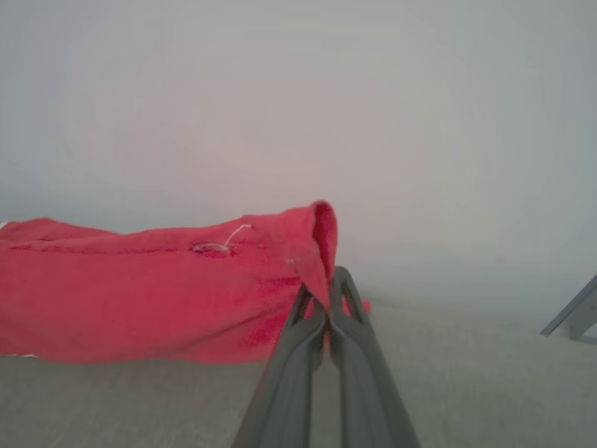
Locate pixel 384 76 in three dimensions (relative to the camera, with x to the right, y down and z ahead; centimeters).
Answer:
(6.6, -11.2, 22.9)

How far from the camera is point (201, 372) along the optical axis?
227 millimetres

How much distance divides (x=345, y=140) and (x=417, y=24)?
10.2 cm

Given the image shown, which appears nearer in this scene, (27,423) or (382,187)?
(27,423)

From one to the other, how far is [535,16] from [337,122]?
0.15 m

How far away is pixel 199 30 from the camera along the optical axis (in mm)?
235

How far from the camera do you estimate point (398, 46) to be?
214 millimetres

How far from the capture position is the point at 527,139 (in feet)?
0.78

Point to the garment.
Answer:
(109, 293)

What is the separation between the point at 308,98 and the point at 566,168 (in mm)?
232

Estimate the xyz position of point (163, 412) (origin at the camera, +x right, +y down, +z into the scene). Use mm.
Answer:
(-90, 126, 209)

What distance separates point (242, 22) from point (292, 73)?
0.05 meters

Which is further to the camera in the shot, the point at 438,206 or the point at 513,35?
the point at 438,206

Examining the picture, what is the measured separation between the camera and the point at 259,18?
0.22 metres

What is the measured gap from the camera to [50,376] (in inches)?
9.25

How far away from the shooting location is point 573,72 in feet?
0.66

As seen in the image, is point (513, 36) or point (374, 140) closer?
point (513, 36)

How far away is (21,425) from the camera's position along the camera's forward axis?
8.24 inches
